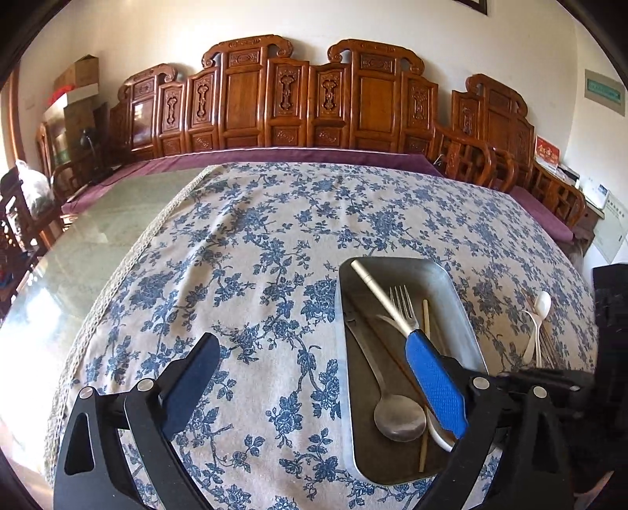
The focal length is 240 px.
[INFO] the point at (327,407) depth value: 18 cm
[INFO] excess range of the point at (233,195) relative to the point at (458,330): 26 cm
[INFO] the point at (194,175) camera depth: 56 cm
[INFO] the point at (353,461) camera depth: 11 cm
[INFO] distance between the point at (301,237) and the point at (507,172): 89 cm
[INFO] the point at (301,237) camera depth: 35 cm
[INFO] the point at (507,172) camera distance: 66 cm
